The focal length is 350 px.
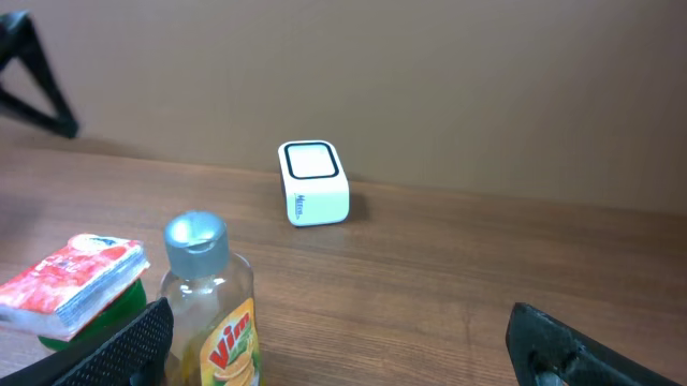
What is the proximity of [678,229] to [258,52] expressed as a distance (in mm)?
715

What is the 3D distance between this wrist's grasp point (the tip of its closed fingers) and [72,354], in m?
0.058

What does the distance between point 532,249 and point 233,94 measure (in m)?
0.535

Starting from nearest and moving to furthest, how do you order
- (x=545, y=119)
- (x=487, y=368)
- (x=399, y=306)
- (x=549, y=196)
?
(x=487, y=368), (x=399, y=306), (x=545, y=119), (x=549, y=196)

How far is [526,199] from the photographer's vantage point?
595mm

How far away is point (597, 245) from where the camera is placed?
48.0 cm

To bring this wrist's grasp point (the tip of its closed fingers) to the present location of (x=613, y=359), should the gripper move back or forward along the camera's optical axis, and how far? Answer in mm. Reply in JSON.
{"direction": "back", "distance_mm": 31}

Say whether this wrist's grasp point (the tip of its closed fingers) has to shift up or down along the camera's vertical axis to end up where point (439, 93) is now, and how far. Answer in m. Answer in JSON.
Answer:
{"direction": "up", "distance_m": 0.192}

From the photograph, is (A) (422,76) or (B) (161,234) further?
(A) (422,76)

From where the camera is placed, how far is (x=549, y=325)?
0.078 metres

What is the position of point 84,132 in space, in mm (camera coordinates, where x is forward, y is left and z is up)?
(712, 527, 124)

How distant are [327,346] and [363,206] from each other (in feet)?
0.904

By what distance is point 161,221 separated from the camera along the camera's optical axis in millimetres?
495

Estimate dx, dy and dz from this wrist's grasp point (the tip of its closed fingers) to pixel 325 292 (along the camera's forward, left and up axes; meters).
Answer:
(0.281, 0.015, -0.073)

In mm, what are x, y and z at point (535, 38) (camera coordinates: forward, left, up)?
(495, -280, 222)

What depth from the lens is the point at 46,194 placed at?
55.7cm

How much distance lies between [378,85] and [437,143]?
0.457 feet

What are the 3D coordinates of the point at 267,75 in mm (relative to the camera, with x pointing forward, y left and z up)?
(591, 122, 199)

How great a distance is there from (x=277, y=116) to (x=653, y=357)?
57.6cm

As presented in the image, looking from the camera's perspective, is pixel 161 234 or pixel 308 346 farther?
pixel 161 234

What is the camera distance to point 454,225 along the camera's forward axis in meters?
0.514

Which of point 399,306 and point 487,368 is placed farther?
point 399,306

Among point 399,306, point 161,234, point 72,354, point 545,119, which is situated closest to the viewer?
point 72,354

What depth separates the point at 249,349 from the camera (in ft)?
0.726

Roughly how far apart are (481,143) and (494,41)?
15.6cm

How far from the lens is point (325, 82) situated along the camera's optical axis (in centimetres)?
57.8

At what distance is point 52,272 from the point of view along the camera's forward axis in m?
0.219
